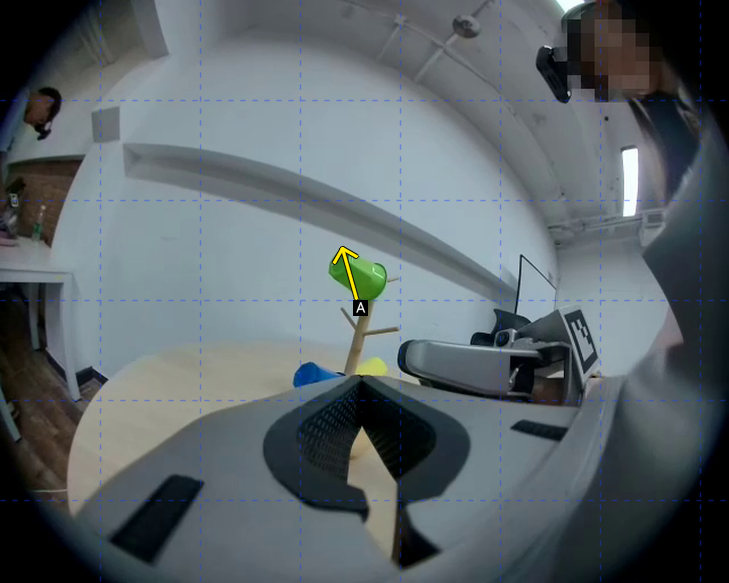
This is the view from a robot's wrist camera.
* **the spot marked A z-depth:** 90.5 centimetres
